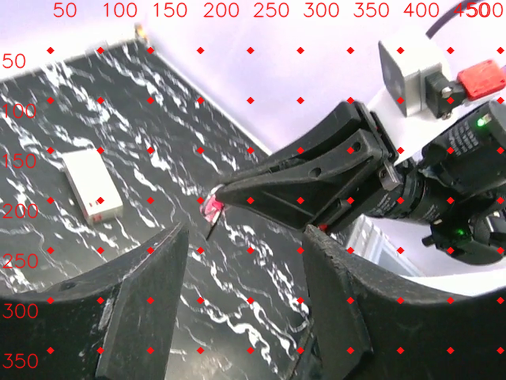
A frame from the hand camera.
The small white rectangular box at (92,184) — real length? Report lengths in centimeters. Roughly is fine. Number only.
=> 12
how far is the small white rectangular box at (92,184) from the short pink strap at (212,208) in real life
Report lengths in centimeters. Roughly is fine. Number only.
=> 30
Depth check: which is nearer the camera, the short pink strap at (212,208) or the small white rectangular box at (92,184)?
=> short pink strap
